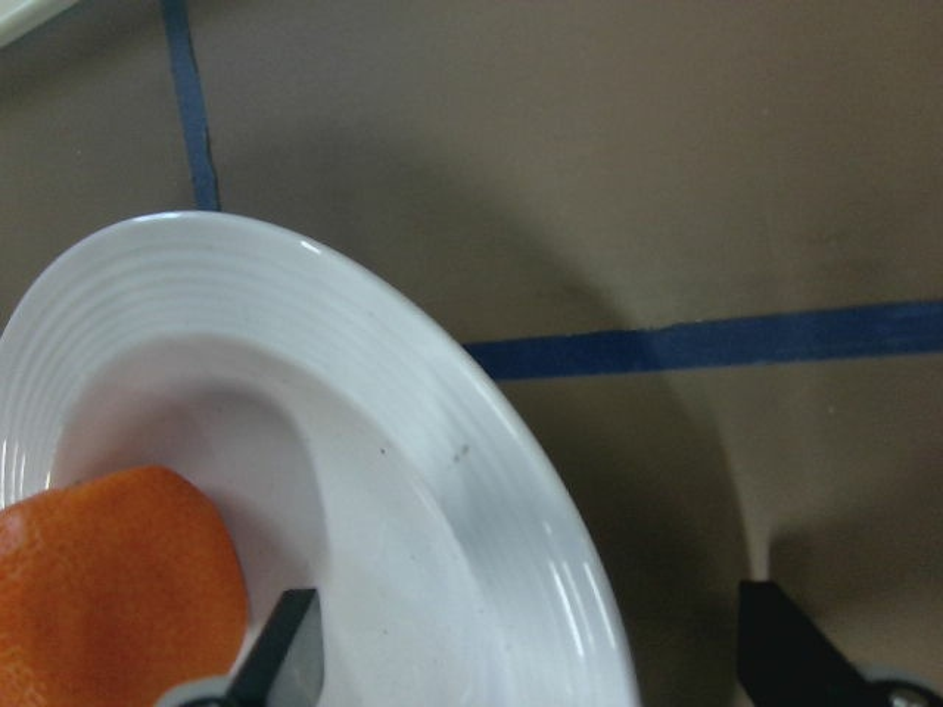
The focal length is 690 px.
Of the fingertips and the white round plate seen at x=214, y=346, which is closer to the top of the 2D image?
the white round plate seen at x=214, y=346
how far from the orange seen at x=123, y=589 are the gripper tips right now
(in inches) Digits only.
3.9
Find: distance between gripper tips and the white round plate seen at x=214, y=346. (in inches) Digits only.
3.9
